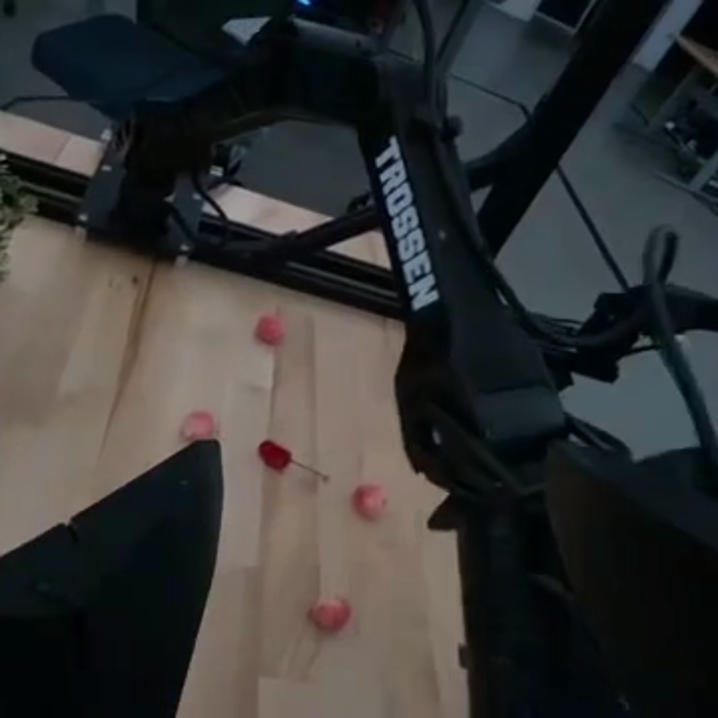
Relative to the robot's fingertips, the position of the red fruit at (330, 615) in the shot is lower.
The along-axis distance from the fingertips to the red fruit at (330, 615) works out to 28.5 cm.
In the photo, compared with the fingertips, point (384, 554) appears lower.
